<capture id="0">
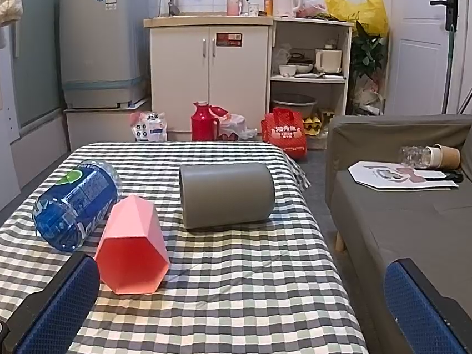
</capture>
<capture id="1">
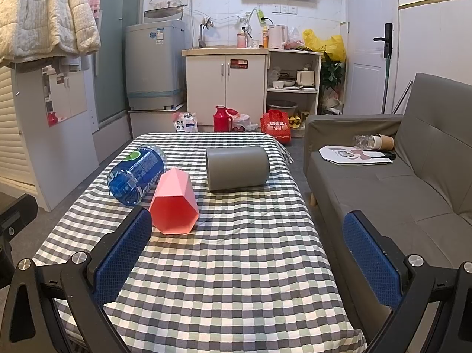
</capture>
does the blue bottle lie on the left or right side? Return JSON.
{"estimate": "left"}
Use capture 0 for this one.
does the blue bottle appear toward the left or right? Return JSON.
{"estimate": "left"}
